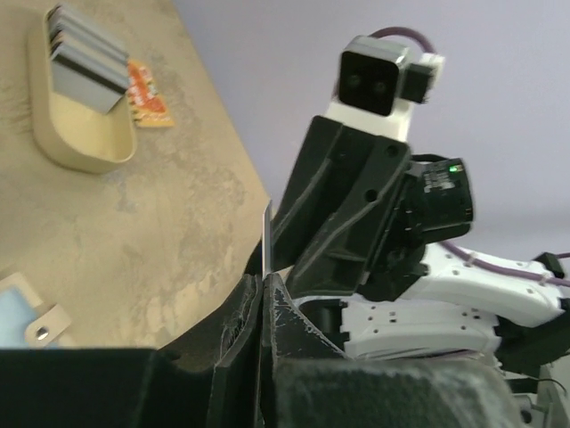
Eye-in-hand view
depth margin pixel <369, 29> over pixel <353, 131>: 40.0 centimeters
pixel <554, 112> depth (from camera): 59.7 centimeters
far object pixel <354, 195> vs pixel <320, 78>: pixel <320, 78>
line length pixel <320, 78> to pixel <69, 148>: 46.3 centimeters
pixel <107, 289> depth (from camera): 41.2 centimeters
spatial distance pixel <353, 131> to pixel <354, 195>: 5.1 centimeters
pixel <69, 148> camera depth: 38.8 centimeters
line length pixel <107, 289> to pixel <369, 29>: 56.9 centimeters
